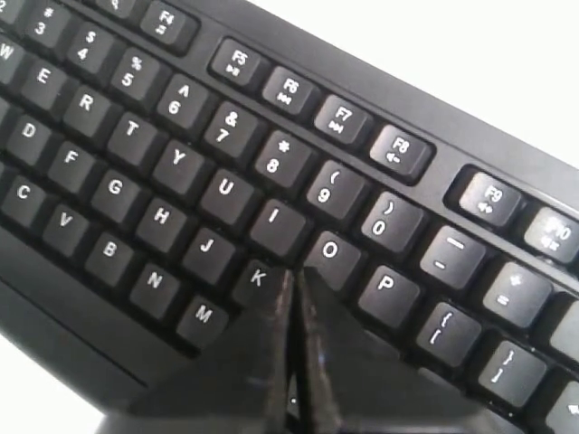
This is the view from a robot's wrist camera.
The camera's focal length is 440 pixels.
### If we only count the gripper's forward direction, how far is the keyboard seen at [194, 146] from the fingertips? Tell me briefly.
0.042 metres along the approach axis.

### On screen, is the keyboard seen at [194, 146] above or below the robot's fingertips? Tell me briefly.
The keyboard seen at [194, 146] appears above the robot's fingertips in the picture.

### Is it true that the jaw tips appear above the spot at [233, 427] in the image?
Yes.

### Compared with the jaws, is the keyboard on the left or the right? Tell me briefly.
Easy: left.

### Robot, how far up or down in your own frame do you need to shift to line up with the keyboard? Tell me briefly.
Jog 0.039 metres up.

